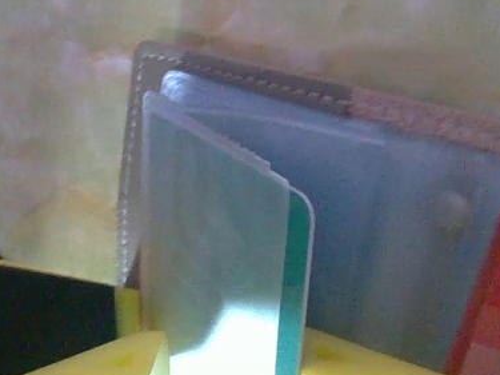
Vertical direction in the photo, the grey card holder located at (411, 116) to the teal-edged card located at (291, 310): down.
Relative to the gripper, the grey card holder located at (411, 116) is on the right.
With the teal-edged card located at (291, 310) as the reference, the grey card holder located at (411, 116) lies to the right in the picture.
